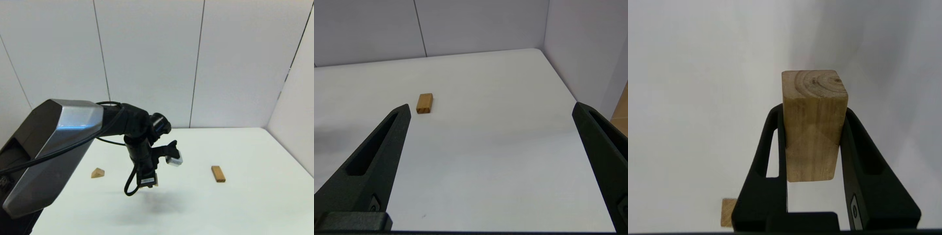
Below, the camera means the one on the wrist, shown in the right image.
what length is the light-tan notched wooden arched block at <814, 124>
About 6.5 cm
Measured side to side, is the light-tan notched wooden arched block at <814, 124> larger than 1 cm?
Yes
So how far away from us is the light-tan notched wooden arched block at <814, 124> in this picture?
About 10.3 cm
